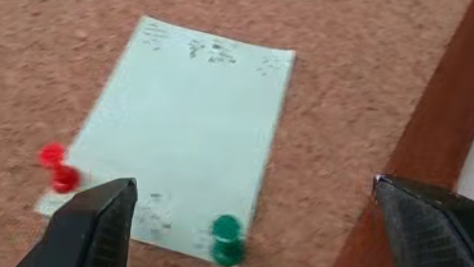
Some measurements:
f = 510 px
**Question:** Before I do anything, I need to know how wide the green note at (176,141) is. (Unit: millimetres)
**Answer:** About 51 millimetres, judging by the image.

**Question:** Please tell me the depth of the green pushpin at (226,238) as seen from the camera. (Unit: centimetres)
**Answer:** Approximately 11 centimetres.

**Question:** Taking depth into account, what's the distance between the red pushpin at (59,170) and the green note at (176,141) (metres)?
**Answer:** I'd say 0.03 metres.

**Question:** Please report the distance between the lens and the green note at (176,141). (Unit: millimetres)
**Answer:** Somewhere near 136 millimetres.

